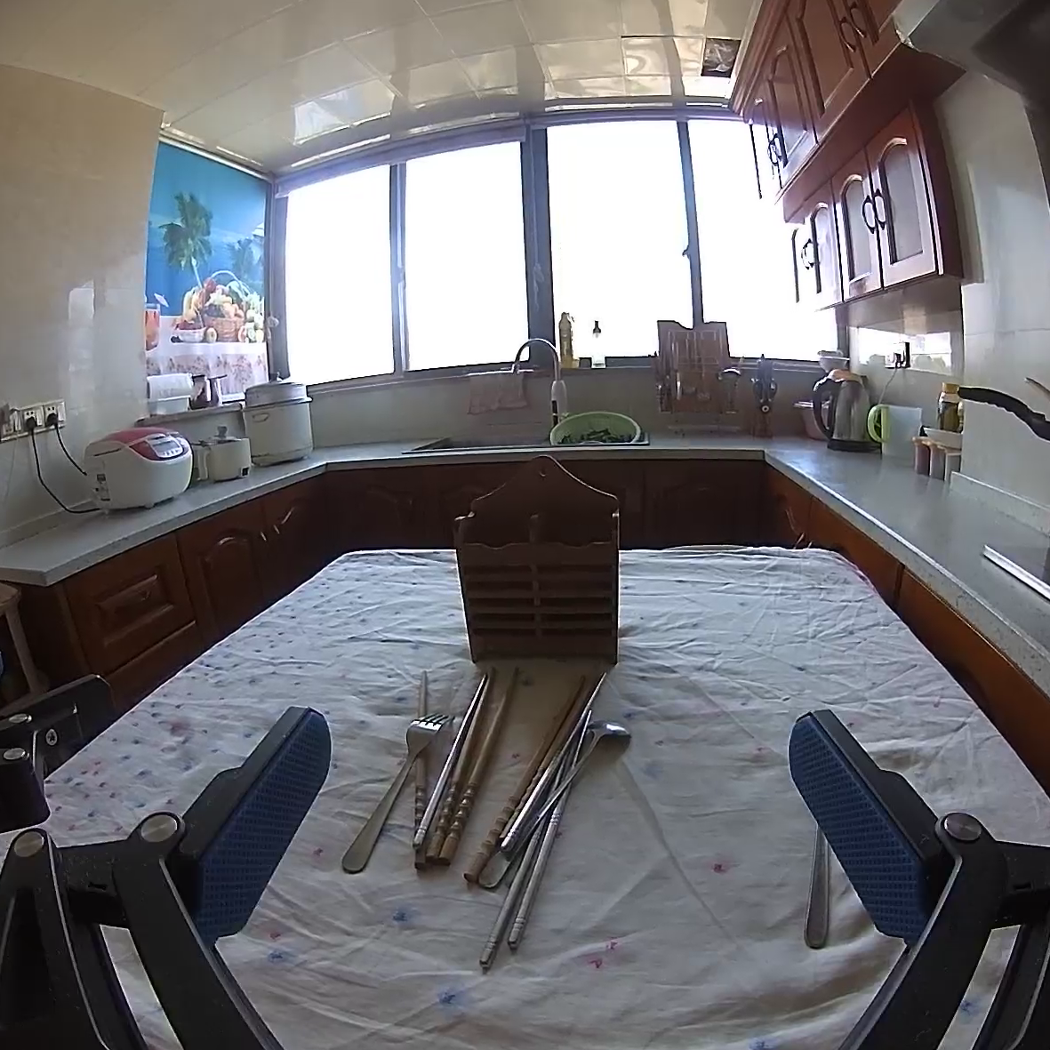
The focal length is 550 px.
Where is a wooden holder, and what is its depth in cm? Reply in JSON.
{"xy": [539, 545], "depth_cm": 48.3}
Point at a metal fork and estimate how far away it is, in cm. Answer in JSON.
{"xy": [420, 733], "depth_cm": 39.1}
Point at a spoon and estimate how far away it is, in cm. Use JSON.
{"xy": [598, 729], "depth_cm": 39.8}
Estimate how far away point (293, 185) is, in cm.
208.8
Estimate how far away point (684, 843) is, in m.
0.286
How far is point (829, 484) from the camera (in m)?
1.003
